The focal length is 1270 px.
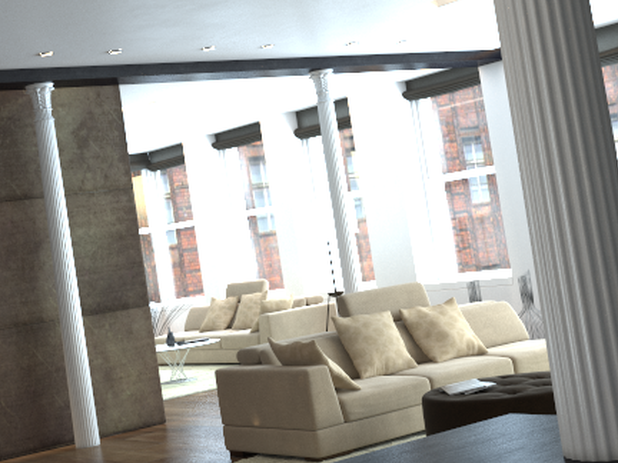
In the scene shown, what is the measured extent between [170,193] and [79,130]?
8491mm

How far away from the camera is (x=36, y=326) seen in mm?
10035

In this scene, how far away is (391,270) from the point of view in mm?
14855

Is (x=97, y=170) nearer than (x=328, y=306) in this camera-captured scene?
Yes

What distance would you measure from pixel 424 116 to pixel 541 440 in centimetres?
1234

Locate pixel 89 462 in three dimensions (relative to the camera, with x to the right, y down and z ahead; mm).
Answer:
(-1582, 1663, 9122)

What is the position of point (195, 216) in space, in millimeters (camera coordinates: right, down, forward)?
(-1604, -211, 17818)

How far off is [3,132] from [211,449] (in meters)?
3.08

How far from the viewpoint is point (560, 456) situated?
7.61ft

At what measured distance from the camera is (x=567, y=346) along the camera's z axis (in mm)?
2254

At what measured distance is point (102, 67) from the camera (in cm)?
1014

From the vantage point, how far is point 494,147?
44.1 feet

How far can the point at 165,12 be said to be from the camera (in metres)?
8.34

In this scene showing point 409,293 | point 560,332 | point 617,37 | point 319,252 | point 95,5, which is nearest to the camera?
point 560,332

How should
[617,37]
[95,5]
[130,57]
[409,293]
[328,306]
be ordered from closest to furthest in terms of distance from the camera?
[95,5] < [409,293] < [130,57] < [617,37] < [328,306]

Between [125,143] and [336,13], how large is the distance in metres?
2.35

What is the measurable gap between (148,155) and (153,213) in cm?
90

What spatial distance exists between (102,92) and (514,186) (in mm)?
4735

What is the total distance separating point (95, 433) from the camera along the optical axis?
9.94 meters

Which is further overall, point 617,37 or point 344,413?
point 617,37

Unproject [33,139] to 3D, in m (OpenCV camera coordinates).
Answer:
(-2.24, -0.75, 10.17)

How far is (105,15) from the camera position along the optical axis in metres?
8.10

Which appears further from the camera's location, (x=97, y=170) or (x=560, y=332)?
(x=97, y=170)
